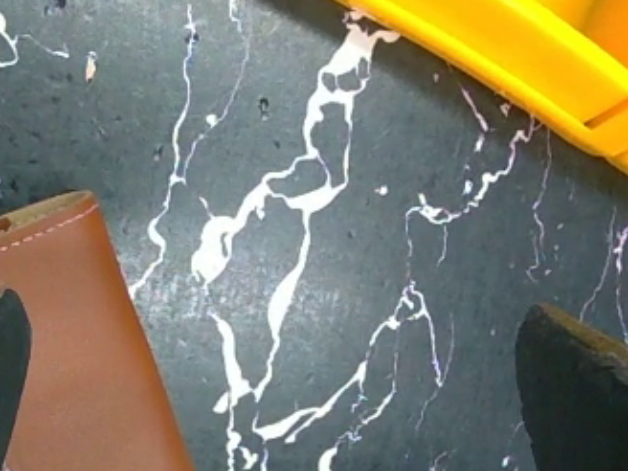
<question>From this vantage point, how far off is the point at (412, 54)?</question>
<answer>approx. 258 mm</answer>
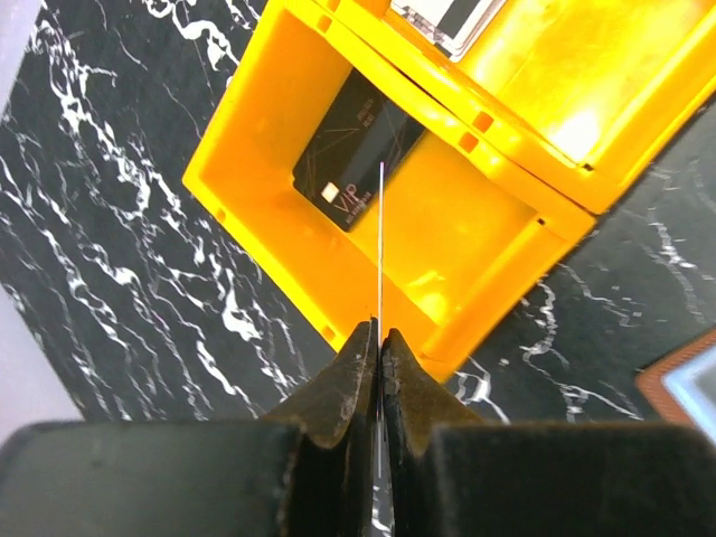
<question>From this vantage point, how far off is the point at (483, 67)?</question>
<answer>approx. 255 mm</answer>
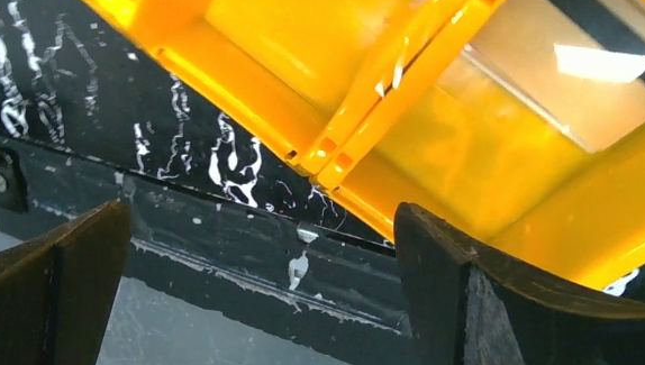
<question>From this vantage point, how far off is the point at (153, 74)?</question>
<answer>approx. 325 mm</answer>
